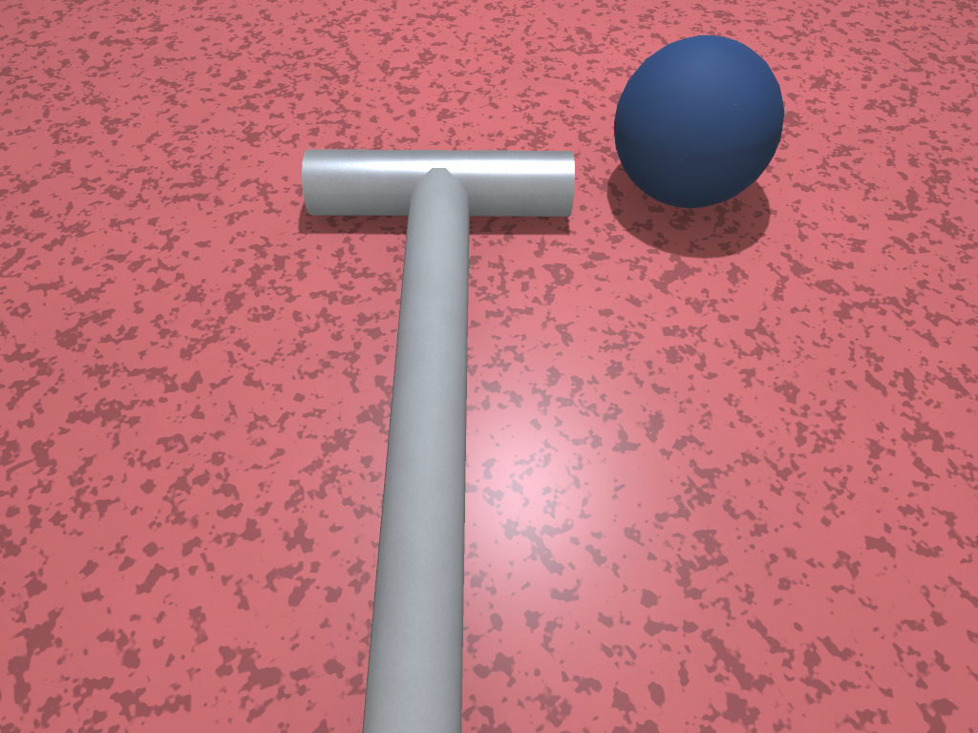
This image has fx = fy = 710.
the depth at the hammer at pixel (428, 401)?
221 millimeters

How far does point (316, 190) lie from the point of view of this shot?
286 millimeters

Which has more distance from the camera: the ball at pixel (698, 121) or point (424, 474)?
the ball at pixel (698, 121)

Which of point (617, 228) and point (404, 409) is at the greater distance from the camera?
point (617, 228)

What's the spatial distance between the hammer at pixel (428, 401) and point (617, 228)?
131 millimeters

Point (763, 160) — depth?
274 millimeters

